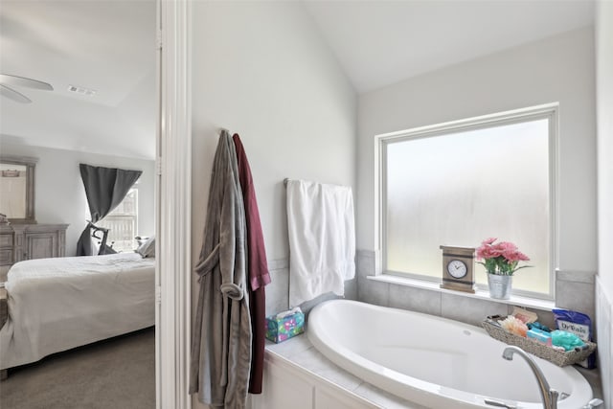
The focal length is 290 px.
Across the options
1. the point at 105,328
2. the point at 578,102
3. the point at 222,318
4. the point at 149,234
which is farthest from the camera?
the point at 149,234

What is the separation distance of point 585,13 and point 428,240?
160 centimetres

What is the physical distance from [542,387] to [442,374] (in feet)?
3.08

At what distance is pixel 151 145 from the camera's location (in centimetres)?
509

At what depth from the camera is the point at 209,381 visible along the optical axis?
4.29ft

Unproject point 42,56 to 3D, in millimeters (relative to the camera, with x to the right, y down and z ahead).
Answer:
(-2545, -1432, 2768)

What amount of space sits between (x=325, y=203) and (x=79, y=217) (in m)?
4.93

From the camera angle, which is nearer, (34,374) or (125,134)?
(34,374)

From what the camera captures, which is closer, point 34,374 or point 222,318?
point 222,318

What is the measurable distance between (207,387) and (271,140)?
4.43ft

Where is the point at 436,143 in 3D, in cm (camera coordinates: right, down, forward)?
(103, -49, 227)

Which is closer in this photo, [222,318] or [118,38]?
[222,318]

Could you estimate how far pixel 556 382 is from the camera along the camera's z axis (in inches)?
52.6

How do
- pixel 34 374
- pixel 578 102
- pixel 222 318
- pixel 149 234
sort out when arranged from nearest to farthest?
pixel 222 318
pixel 578 102
pixel 34 374
pixel 149 234

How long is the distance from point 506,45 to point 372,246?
1.65 metres

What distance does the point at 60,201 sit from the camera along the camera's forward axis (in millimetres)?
4703

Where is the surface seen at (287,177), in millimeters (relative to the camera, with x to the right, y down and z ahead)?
(-124, -178, 1903)

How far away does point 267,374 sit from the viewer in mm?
1494

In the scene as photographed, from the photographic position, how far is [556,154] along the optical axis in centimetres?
175

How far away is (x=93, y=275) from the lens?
273cm

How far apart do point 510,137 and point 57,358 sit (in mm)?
4099

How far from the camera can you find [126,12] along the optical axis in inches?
86.9

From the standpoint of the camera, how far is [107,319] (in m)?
2.76
